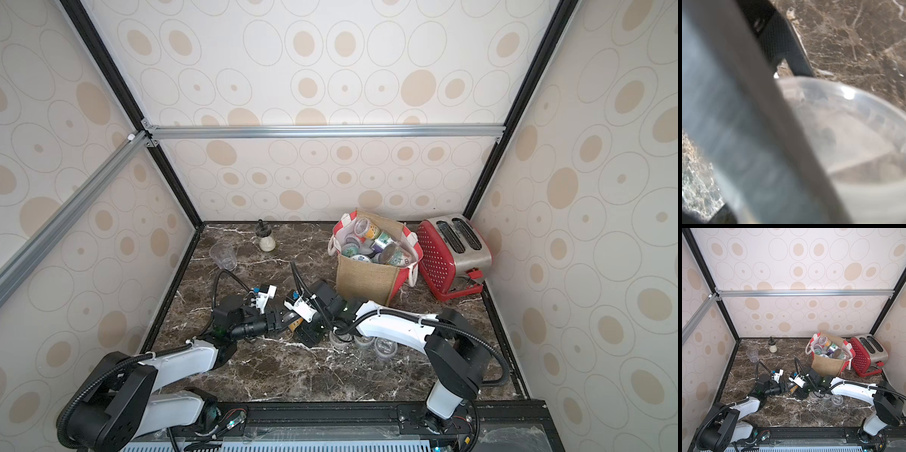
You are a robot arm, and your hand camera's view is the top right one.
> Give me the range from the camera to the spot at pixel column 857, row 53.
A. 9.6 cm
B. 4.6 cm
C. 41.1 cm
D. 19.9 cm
D
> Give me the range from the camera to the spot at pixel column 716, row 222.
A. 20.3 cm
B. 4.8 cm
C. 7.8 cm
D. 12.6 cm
C
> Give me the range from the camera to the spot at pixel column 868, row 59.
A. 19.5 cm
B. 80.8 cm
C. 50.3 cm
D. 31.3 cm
A
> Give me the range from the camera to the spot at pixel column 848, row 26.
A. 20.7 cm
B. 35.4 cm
A
